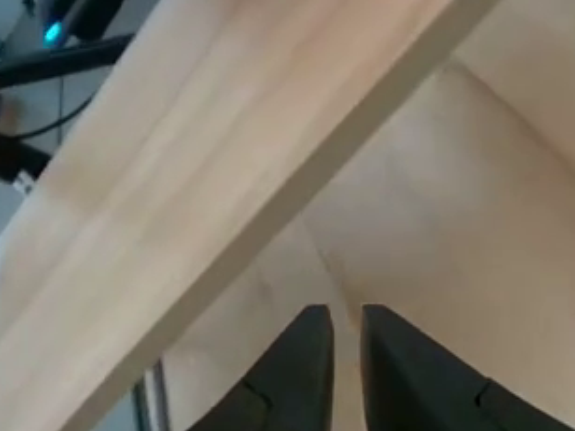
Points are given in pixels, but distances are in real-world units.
Input: distance between point 503,41 and point 234,379? Round it.
Output: 11 in
Input: what is distance of point 234,379 to the camera
Round it.
Output: 16 in
Input: Along the viewing direction, how far away is point 503,41? Round it.
Output: 14 in
Input: Can you tell how far point 469,2 is from the camera? Round it.
Output: 6 in
Input: How far away does point 42,234 sit from the point where this was shot? Round it.
Output: 13 in
